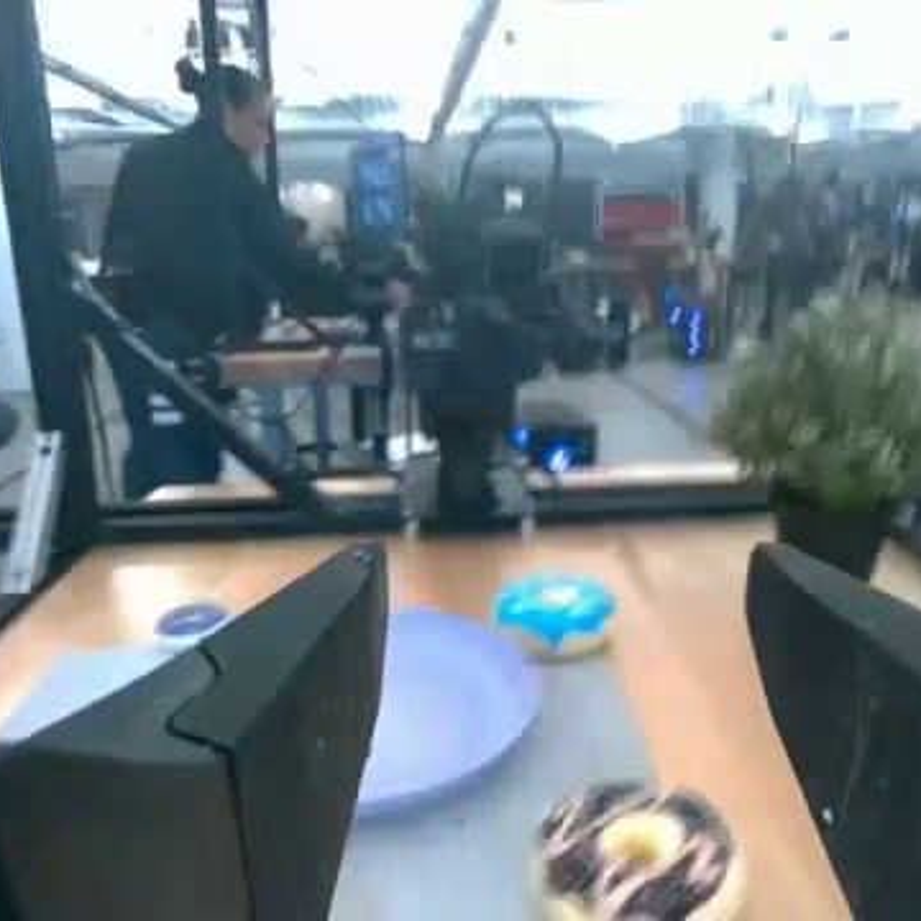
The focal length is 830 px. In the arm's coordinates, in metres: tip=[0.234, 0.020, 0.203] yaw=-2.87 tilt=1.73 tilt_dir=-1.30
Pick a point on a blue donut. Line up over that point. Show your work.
Blue donut: pixel (556, 615)
Where the gripper would land: below the image
Error right in the image ~ 0.039 m
Error up in the image ~ 0.415 m
Image right, in the arm's axes = (cos(yaw), sin(yaw)) = (cos(-2.87), sin(-2.87)) = (-0.963, -0.268)
Image up, in the arm's axes = (-sin(yaw), cos(yaw)) = (0.268, -0.963)
Move = error right * image right + error up * image up = 0.039 * (-0.963, -0.268) + 0.415 * (0.268, -0.963) = (0.074, -0.410) m
New position = tip + move = (0.234, 0.020) + (0.074, -0.410) = (0.308, -0.390) m
Distance to move = sqrt(0.074**2 + (-0.410)**2) = 0.417 m
Lined up before moving (within 0.02 m)? 0.417 >= 0.02, so no
